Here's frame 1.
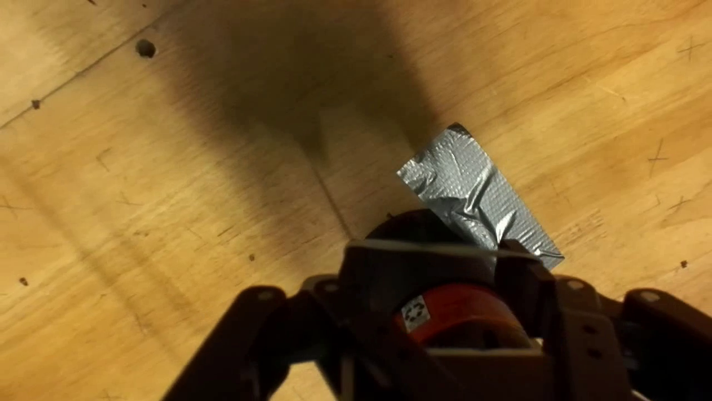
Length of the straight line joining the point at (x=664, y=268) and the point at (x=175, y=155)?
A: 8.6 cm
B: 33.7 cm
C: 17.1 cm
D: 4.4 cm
B
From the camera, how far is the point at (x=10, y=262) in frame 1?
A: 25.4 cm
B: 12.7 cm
A
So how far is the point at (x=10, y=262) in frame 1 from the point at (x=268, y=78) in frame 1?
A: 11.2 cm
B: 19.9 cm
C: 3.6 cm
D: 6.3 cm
B
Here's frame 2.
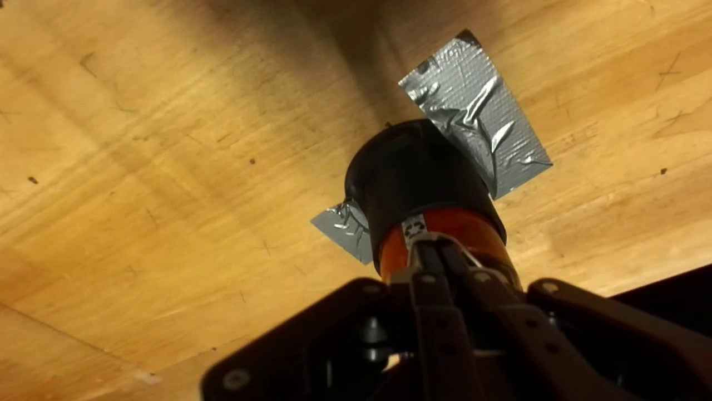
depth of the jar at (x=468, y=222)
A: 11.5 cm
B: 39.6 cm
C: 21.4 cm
C
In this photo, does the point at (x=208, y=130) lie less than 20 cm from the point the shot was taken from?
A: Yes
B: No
B
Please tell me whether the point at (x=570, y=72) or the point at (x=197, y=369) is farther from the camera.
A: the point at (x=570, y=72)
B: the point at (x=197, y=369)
B
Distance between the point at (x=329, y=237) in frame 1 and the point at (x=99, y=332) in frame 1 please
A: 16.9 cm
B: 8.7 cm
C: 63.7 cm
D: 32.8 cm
A
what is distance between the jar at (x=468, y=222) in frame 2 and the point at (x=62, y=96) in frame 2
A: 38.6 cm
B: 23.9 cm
B
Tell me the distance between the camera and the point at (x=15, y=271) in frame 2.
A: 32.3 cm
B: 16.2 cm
A
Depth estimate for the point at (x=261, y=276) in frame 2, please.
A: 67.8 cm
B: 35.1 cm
B
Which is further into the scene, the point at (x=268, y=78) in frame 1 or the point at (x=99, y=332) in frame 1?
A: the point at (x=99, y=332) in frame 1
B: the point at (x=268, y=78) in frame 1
A
